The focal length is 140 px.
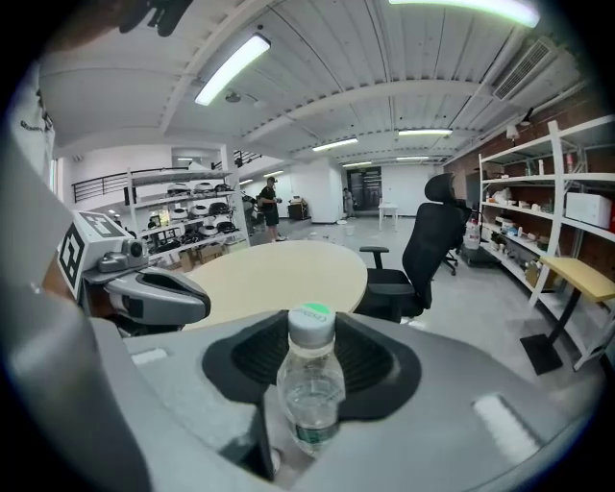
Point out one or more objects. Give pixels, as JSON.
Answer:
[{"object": "clear plastic bottle", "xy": [310, 390]}]

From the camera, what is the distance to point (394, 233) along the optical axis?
3.69m

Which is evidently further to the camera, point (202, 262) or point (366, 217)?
point (366, 217)

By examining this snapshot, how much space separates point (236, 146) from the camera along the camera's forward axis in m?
2.76

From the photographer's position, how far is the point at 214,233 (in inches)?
93.76

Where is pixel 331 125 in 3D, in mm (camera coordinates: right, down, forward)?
(421, -2696, 2764)

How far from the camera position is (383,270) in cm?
107.2

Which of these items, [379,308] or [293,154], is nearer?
[379,308]

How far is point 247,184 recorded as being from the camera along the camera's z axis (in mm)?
5748

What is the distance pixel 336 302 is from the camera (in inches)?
16.52

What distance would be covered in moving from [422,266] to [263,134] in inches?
136.94

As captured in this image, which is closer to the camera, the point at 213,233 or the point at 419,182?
the point at 213,233

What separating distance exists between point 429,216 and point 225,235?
2884mm

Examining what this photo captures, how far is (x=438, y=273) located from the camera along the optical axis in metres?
1.58

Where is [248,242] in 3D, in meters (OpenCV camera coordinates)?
(-1.355, -0.022, 2.924)

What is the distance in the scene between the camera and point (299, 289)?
1.661 ft

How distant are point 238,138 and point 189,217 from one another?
2.19 m

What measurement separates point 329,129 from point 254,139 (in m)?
1.77
